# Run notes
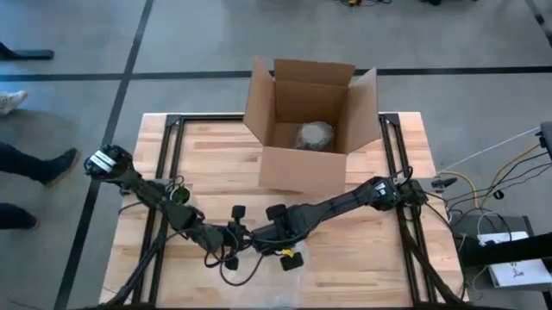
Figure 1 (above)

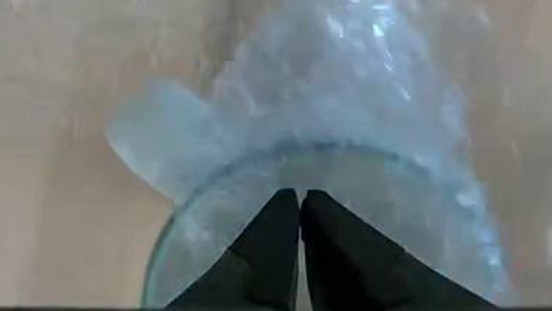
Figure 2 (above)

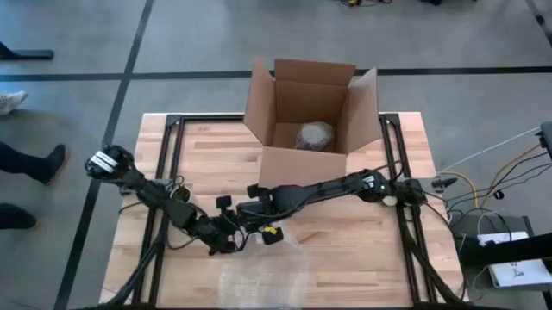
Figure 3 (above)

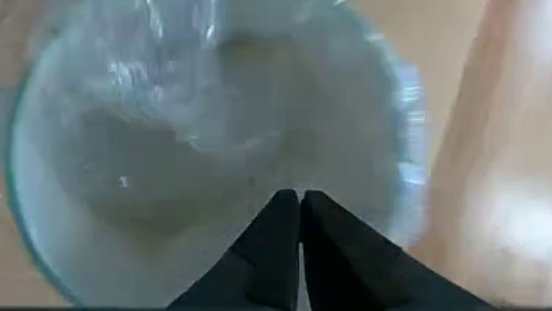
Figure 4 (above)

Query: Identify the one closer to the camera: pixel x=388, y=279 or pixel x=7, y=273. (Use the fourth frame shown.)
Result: pixel x=388, y=279
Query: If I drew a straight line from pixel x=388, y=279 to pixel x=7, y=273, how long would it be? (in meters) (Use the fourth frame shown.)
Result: 0.139
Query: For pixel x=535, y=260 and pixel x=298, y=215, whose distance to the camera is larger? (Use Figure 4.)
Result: pixel x=535, y=260
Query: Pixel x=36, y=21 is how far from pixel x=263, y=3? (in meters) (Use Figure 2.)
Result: 0.079
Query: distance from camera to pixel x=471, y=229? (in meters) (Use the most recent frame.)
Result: 0.199
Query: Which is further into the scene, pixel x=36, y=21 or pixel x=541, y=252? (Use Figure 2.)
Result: pixel x=541, y=252
